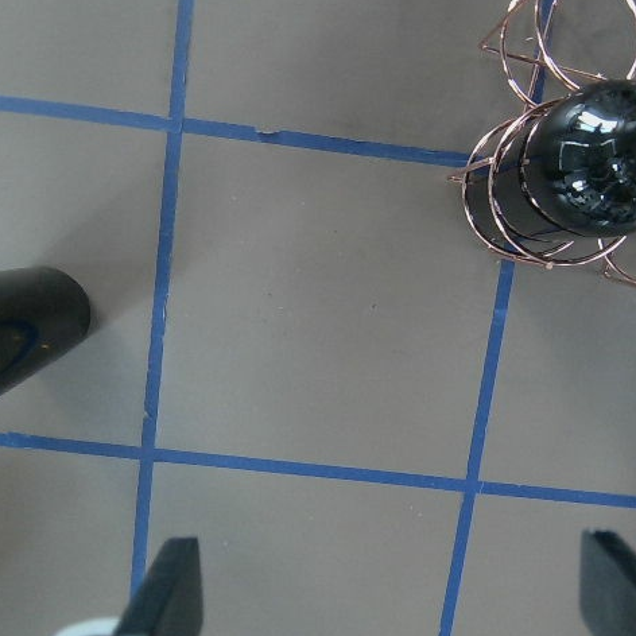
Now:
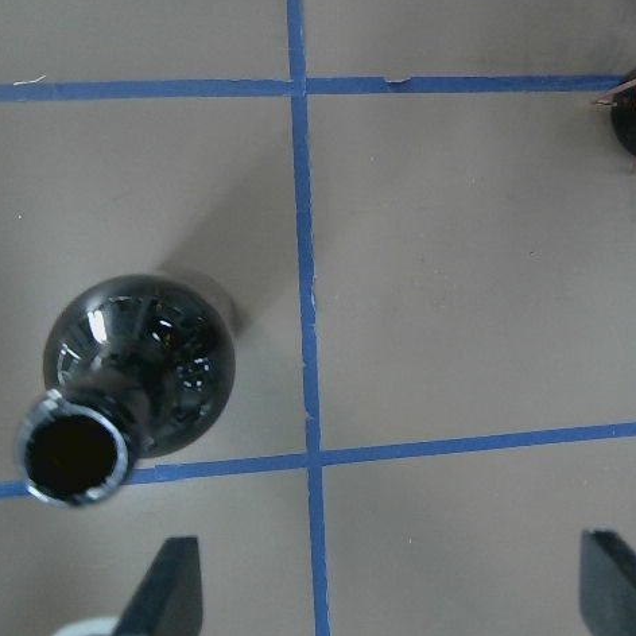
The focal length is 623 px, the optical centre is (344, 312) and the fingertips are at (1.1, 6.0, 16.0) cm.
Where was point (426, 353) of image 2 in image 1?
[262, 379]
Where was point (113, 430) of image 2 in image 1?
out of view
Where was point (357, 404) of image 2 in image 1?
[192, 413]
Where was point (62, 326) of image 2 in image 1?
out of view
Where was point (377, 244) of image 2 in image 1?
[230, 274]
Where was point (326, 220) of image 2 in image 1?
[186, 245]
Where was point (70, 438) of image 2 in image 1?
out of view
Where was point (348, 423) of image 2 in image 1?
[182, 428]
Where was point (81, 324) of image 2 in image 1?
out of view
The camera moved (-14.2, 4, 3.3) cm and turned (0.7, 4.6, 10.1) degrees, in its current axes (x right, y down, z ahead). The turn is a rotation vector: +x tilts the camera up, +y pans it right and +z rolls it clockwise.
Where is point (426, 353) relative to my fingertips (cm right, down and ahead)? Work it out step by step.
Match in image 1: (262, 379)
Lens distortion: small
Without the rotation = (262, 379) rotated by (-0.7, -4.6, -10.1) degrees = (225, 406)
Disparity in x = 225 − 426 = -201 px
Pixels from centre = 225 − 344 = -119 px
Depth = (focal length × move right − pixels from centre × move ahead) ÷ disparity = (623 × (-14.2) − (-119) × 3.3) ÷ (-201) = (-8846.6 − (-392.7)) ÷ (-201) = -8453.9 ÷ (-201) = 42.1 cm
Right of the camera = (x − centre x) × depth ÷ focal length = (426 − 344) × 42.1 ÷ 623 = 5.5 cm
Down from the camera = (y − centre y) × depth ÷ focal length = (353 − 312) × 42.1 ÷ 623 = 2.8 cm
Offset = (right, down, depth) − fingertips = (5.5, 2.8, 42.1) − (1.1, 6.0, 16.0) = (4.4, -3.2, 26.1) cm
Would closing now pinch that exact spot? no
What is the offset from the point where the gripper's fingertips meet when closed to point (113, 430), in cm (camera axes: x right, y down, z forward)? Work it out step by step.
Match in image 1: out of view, so can't triangulate
Estimated depth ≈ 14.9 cm
Right of the camera = (x − centre x) × depth ÷ focal length = (113 − 344) × 14.9 ÷ 623 = -5.5 cm
Down from the camera = (y − centre y) × depth ÷ focal length = (430 − 312) × 14.9 ÷ 623 = 2.8 cm
Offset = (right, down, depth) − fingertips = (-5.5, 2.8, 14.9) − (1.1, 6.0, 16.0) = (-6.6, -3.2, -1.1) cm
Would closing now pinch that exact spot? no
